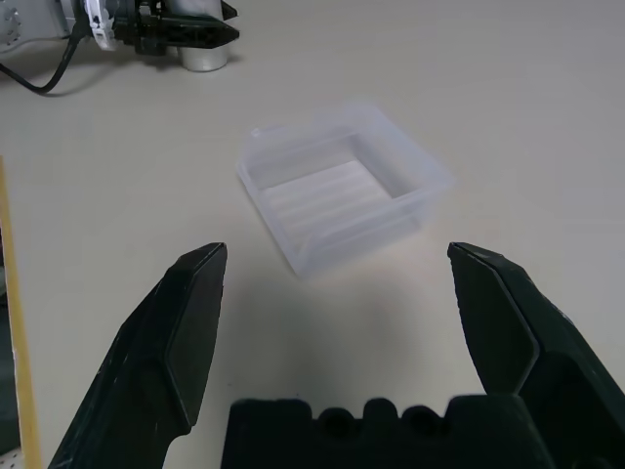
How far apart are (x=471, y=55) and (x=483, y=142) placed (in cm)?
16.9

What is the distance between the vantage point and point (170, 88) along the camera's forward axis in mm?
388

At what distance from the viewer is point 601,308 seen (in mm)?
212

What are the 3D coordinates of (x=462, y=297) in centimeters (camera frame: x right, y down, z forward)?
(4.5, 1.8, 11.0)

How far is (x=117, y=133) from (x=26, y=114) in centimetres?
10.3

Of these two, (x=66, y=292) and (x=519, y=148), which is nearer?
(x=66, y=292)

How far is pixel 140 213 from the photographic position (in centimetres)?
26.8

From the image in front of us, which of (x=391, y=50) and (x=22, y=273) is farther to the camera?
(x=391, y=50)

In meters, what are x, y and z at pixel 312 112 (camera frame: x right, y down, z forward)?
(0.005, -0.111, 0.350)

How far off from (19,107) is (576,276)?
1.584ft

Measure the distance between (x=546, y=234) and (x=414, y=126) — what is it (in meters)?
0.140

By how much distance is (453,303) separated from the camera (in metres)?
0.218

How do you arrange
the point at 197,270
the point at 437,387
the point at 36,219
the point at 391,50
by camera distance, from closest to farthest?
the point at 197,270, the point at 437,387, the point at 36,219, the point at 391,50

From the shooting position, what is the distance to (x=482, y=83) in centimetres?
37.9

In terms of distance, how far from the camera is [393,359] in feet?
0.646

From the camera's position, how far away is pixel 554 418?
75mm

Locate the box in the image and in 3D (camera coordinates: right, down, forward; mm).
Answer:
[342, 195], at (26, -28, 275)

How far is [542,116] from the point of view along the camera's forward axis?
33.8cm
